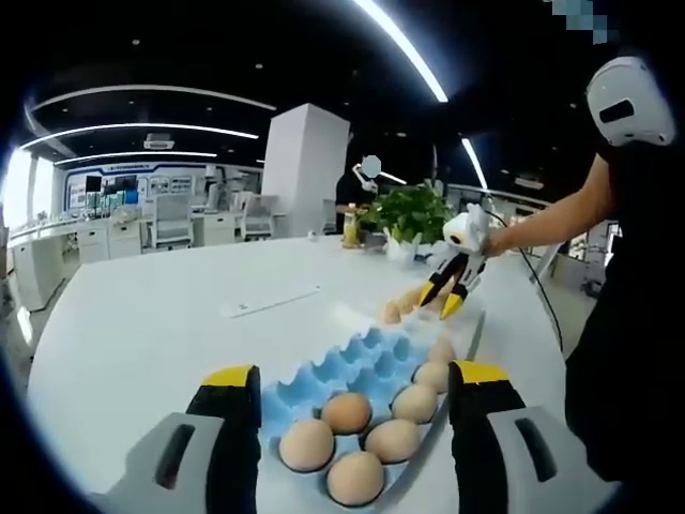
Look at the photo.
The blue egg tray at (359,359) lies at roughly 26.6cm from the camera.
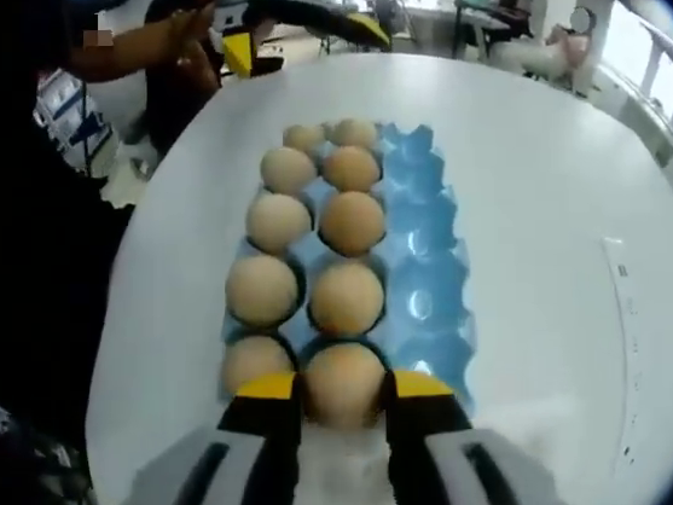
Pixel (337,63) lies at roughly 39.4cm from the camera.
